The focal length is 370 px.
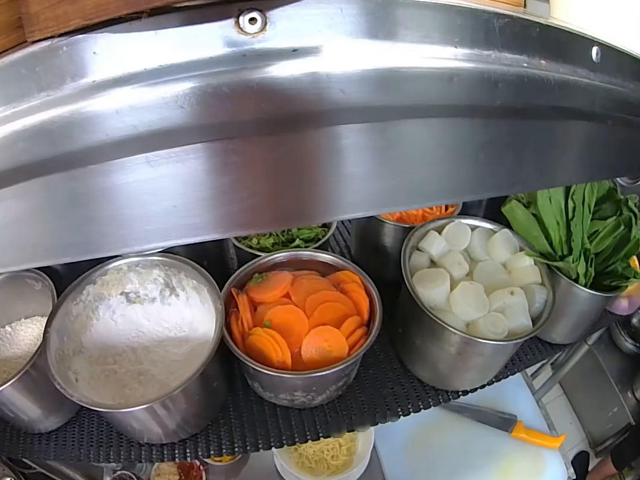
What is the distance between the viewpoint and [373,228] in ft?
1.401

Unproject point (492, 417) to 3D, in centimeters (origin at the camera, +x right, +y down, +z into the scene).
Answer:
(39.0, 37.7, 66.5)

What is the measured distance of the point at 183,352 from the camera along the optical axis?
1.067ft

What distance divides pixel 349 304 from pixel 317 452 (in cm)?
45.2

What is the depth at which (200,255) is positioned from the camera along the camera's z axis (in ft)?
1.196

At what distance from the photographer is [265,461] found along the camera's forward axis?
2.022ft

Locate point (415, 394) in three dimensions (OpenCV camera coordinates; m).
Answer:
(0.099, 0.151, 0.333)

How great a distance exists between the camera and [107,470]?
54.7 centimetres

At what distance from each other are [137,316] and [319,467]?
0.482 metres

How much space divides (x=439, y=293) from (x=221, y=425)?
228mm

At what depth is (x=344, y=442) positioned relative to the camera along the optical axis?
0.616 metres

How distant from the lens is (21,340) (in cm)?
28.3

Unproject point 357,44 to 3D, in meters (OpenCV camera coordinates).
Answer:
(0.014, -0.062, 0.105)

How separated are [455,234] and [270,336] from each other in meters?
0.206

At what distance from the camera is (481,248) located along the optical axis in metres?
0.346

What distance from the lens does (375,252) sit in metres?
0.432
